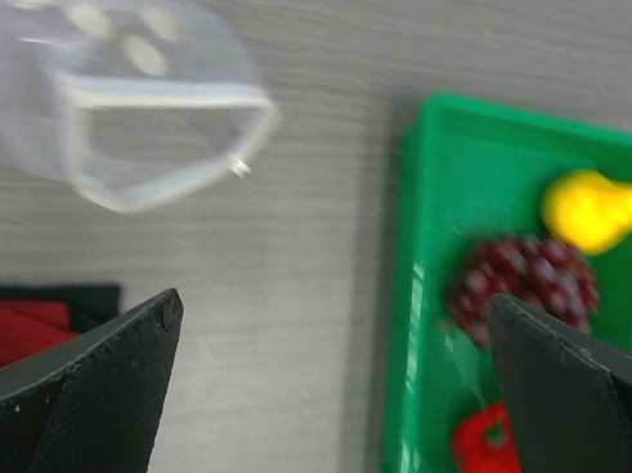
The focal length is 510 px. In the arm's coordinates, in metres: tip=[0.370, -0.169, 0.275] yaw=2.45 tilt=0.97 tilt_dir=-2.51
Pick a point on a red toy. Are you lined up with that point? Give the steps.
Red toy: at (488, 460)
Going straight down, the gripper lands at: (229, 280)
Offset right in the image ≈ 0.191 m
Offset up in the image ≈ -0.142 m
Image right, in the arm's axes = (cos(yaw), sin(yaw)) = (cos(2.45), sin(2.45)) = (-0.770, 0.638)
Image up, in the arm's axes = (-sin(yaw), cos(yaw)) = (-0.638, -0.770)
Move = offset right * image right + offset up * image up = 0.191 * (-0.770, 0.638) + (-0.142) * (-0.638, -0.770) = (-0.056, 0.231) m
Goal = tip + move = (0.370, -0.169) + (-0.056, 0.231) = (0.314, 0.062) m
Length of the move = sqrt((-0.056)^2 + 0.231^2) = 0.238 m
Lined up (within 0.02 m)? 0.238 >= 0.02, so no
